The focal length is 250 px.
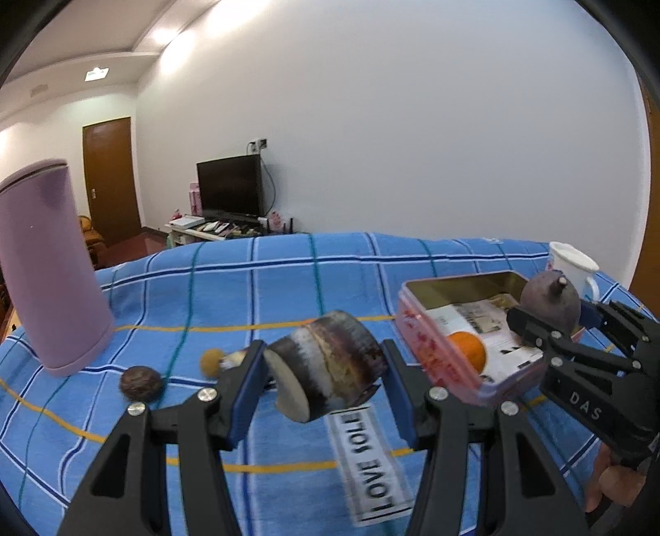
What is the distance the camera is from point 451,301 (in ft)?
0.96

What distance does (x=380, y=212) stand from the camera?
52.78 inches

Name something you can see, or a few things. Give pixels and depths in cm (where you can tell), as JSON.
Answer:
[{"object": "tall lilac cylinder", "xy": [50, 268]}, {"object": "orange", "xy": [466, 351]}, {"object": "tin box", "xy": [454, 285], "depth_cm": 27.7}, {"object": "cloth", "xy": [289, 289], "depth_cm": 29.3}, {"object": "dark round fruit", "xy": [140, 384], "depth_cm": 15.3}]

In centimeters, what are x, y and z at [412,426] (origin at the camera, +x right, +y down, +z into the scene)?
(2.9, 4.6, 6.8)

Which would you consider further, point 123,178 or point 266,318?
point 123,178

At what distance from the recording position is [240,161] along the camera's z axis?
5.165 ft

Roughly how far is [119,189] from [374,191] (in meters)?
4.01

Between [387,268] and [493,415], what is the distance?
0.26m

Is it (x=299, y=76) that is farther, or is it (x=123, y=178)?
(x=123, y=178)

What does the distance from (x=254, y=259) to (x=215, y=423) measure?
25.5cm

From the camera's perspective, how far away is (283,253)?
314 millimetres

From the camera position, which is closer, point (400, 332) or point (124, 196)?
point (400, 332)

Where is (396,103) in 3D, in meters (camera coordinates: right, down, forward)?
(0.383, -0.924, 1.027)

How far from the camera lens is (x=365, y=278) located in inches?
12.06

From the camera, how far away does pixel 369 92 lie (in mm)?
1069

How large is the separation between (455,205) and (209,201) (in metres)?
1.84

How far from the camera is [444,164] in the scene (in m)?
1.04

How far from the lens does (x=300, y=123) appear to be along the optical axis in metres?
1.36
